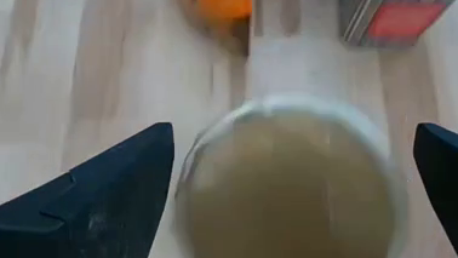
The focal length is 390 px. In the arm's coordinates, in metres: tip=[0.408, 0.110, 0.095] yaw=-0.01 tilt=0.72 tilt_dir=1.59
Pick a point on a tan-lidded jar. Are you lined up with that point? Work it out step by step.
Tan-lidded jar: at (287, 191)
Spot straight below the gripper: (295, 138)
Error right in the image ~ -0.003 m
Error up in the image ~ -0.015 m
Image right, in the arm's axes = (cos(yaw), sin(yaw)) = (cos(-0.01), sin(-0.01)) = (1.000, -0.010)
Image up, in the arm's axes = (-sin(yaw), cos(yaw)) = (0.010, 1.000)
Move = error right * image right + error up * image up = -0.003 * (1.000, -0.010) + (-0.015) * (0.010, 1.000) = (-0.003, -0.015) m
New position = tip + move = (0.408, 0.110) + (-0.003, -0.015) = (0.405, 0.095) m
Distance to move = sqrt((-0.003)**2 + (-0.015)**2) = 0.015 m
Lined up (within 0.02 m)? 0.015 < 0.02, so yes
